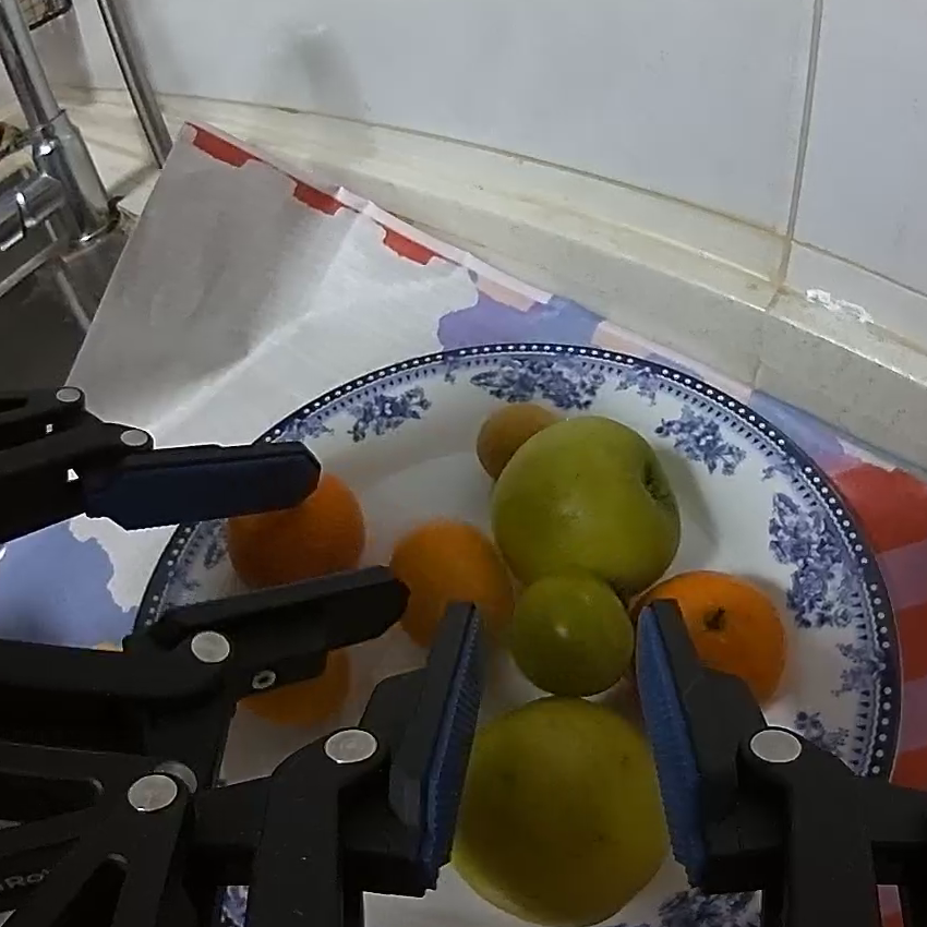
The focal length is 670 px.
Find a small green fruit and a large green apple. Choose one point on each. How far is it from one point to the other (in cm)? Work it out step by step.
Small green fruit: pixel (569, 630), depth ≈ 14.0 cm
Large green apple: pixel (585, 507), depth ≈ 15.7 cm
Difference across the image ≈ 2.5 cm
Depth difference = 15.7 − 14.0 = 1.7 cm
Straight-line distance = √(difference across the image² + depth difference²) = √(2.5² + 1.7²) = 3.0 cm
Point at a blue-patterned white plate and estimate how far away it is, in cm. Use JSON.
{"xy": [833, 562], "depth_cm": 17.6}
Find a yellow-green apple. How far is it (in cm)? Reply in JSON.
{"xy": [561, 810], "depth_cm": 11.0}
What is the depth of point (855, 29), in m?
0.135
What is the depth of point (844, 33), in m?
0.138
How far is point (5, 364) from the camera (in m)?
0.349
